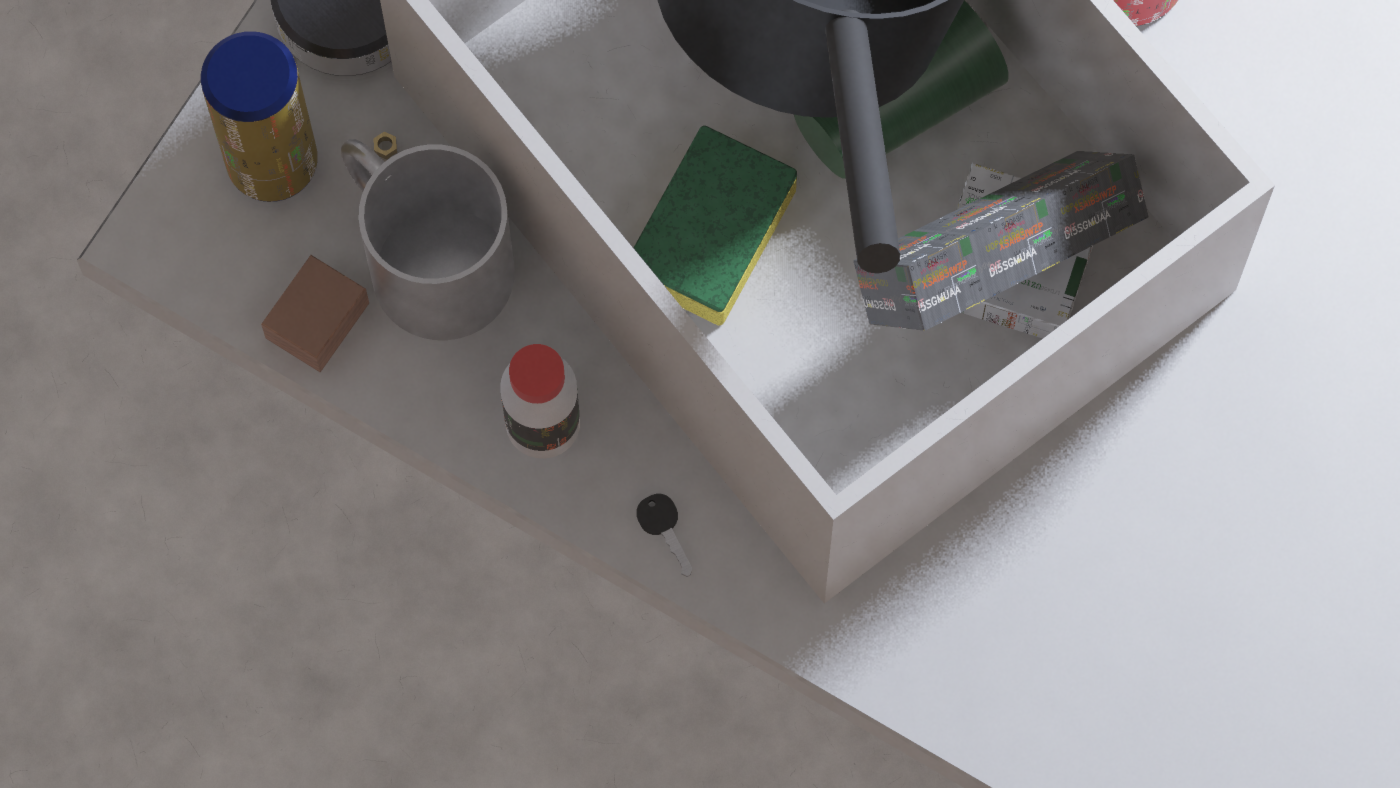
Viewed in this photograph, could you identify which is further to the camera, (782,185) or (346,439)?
(346,439)

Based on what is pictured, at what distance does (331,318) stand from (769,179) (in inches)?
10.21

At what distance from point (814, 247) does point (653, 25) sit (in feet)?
0.542

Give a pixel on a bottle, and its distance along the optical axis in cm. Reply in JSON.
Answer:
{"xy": [540, 402], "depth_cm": 227.4}

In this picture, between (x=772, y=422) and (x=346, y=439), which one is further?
(x=346, y=439)

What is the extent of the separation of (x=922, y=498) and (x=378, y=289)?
0.330 metres

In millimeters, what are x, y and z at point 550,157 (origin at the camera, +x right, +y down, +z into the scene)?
(-80, -126, 2227)

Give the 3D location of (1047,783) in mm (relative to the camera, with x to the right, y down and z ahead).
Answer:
(191, 214, 2297)

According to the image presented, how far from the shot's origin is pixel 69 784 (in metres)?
3.080

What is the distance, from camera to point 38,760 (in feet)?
10.123

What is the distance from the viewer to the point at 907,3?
2.331 meters

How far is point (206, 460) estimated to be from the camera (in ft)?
10.353

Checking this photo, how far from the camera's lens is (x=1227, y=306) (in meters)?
2.381

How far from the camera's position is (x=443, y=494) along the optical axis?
3.147 meters

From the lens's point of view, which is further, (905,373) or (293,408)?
(293,408)

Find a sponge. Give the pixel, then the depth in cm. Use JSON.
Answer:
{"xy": [715, 222], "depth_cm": 236.1}

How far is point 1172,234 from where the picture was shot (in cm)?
238.6

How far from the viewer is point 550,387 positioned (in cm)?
226.5

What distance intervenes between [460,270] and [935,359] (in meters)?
0.275
